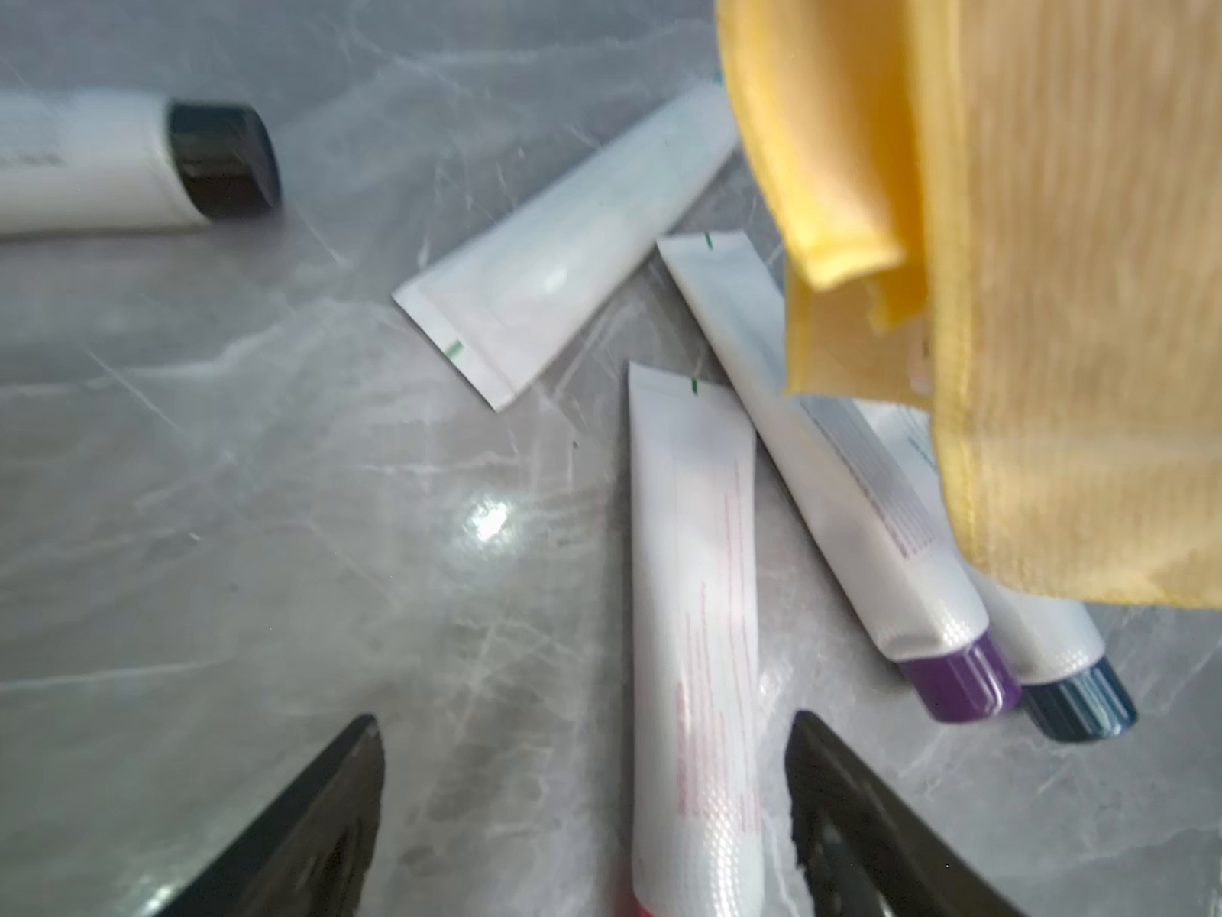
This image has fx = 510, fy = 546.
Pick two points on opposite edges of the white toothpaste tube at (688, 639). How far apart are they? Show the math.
Real size: about 3.6 cm
Edge pixels: (633, 640), (757, 639)
Size in the image = sqrt((757 - 633)^2 + (640 - 639)^2) = 124 px
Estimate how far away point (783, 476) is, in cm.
18.2
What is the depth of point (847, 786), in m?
0.075
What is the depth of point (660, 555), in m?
0.151
